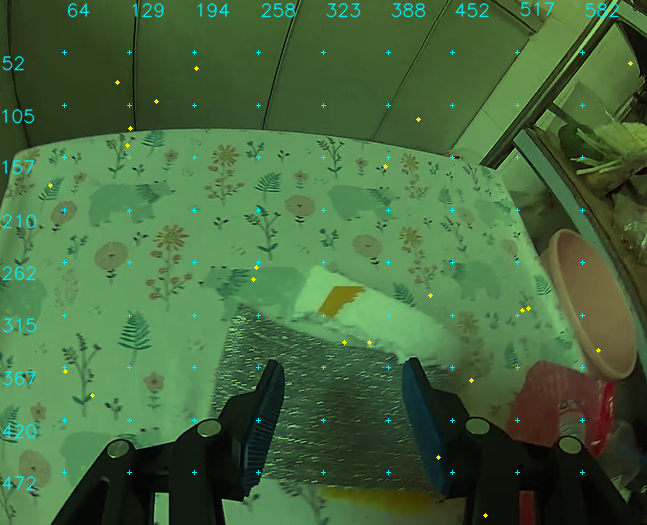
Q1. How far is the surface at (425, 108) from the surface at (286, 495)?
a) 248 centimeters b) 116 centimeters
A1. b

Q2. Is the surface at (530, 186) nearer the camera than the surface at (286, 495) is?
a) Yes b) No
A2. b

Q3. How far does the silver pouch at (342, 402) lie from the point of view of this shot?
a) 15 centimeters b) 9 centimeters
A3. a

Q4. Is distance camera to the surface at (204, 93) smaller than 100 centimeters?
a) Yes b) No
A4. a

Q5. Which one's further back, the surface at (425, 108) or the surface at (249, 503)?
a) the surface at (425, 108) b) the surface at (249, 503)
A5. a

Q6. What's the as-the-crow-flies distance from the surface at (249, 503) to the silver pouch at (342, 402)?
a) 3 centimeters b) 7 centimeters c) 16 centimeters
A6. b

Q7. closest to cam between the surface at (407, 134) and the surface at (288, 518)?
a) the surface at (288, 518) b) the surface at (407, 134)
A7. a

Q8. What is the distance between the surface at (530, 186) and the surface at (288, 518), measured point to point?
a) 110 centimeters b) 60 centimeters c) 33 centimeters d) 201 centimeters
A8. a

